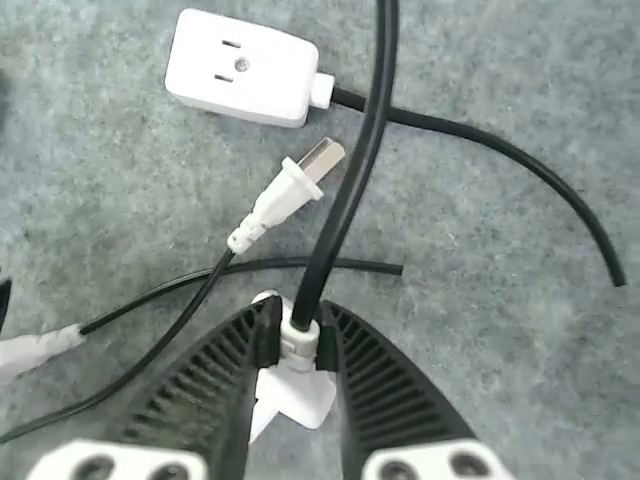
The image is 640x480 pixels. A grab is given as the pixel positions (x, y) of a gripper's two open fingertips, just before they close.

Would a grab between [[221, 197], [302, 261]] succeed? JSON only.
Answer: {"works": true}

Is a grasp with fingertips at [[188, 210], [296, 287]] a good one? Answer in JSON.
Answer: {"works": true}

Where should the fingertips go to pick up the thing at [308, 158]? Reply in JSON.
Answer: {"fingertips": [[218, 174], [321, 268]]}

